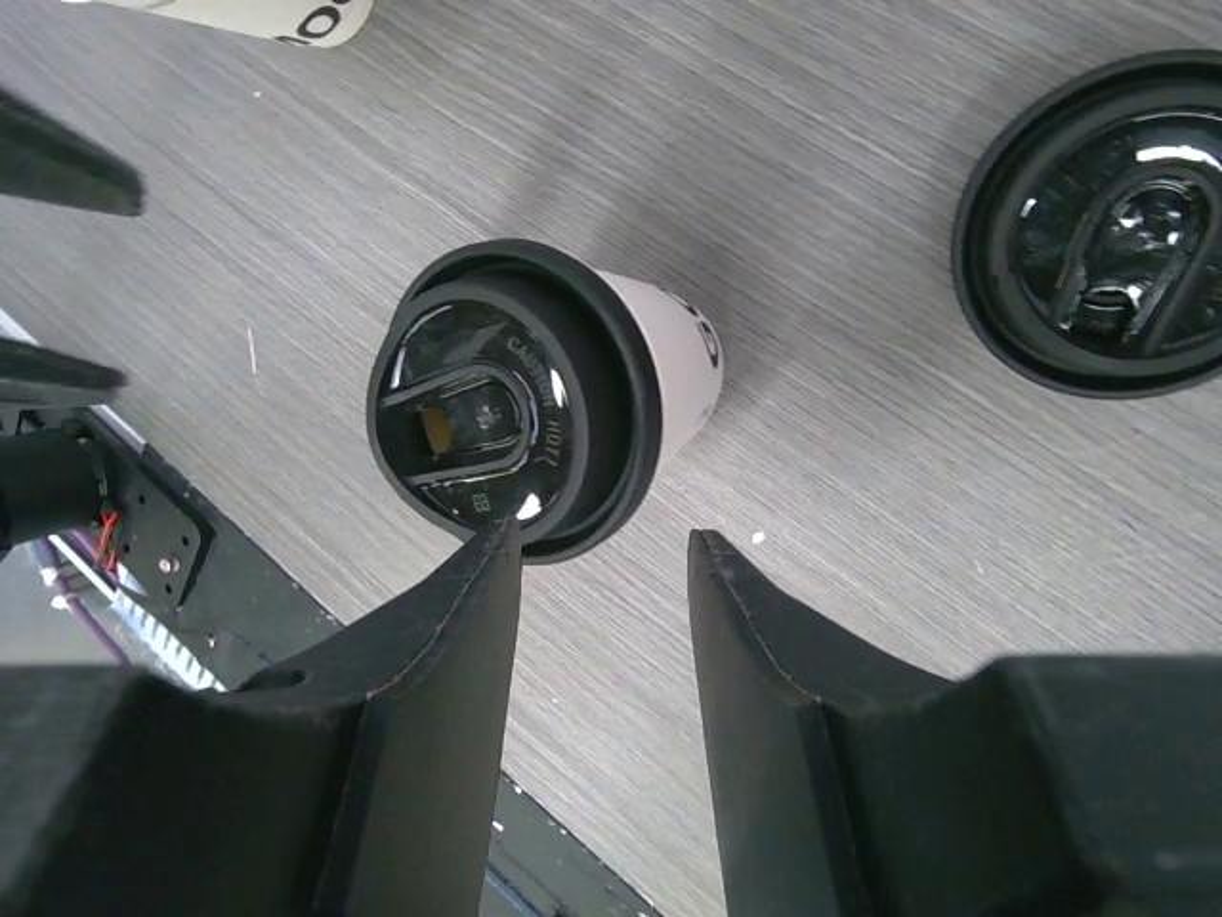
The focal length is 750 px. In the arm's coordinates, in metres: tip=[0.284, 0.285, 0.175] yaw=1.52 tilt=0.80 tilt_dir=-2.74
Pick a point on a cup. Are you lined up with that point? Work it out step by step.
Cup: pixel (541, 381)
Where the gripper would land if lowered straight down: (771, 441)
Gap right in the image ≈ -0.030 m
Gap up in the image ≈ 0.030 m
Image right, in the arm's axes = (cos(yaw), sin(yaw)) = (cos(1.52), sin(1.52)) = (0.051, 0.999)
Image up, in the arm's axes = (-sin(yaw), cos(yaw)) = (-0.999, 0.051)
Move = gap right * image right + gap up * image up = -0.030 * (0.051, 0.999) + 0.030 * (-0.999, 0.051) = (-0.032, -0.028) m
New position = tip + move = (0.284, 0.285) + (-0.032, -0.028) = (0.252, 0.257) m
Distance to move = sqrt((-0.032)^2 + (-0.028)^2) = 0.043 m
Lined up (within 0.02 m)? 0.043 >= 0.02, so no
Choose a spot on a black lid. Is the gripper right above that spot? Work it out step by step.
Black lid: pixel (1089, 230)
Where the gripper would land if lowered straight down: (771, 441)
Gap right in the image ≈ 0.091 m
Gap up in the image ≈ 0.068 m
Image right, in the arm's axes = (cos(yaw), sin(yaw)) = (cos(1.52), sin(1.52)) = (0.051, 0.999)
Image up, in the arm's axes = (-sin(yaw), cos(yaw)) = (-0.999, 0.051)
Move = gap right * image right + gap up * image up = 0.091 * (0.051, 0.999) + 0.068 * (-0.999, 0.051) = (-0.063, 0.094) m
New position = tip + move = (0.284, 0.285) + (-0.063, 0.094) = (0.221, 0.379) m
Distance to move = sqrt((-0.063)^2 + 0.094^2) = 0.113 m
Lined up (within 0.02 m)? 0.113 >= 0.02, so no
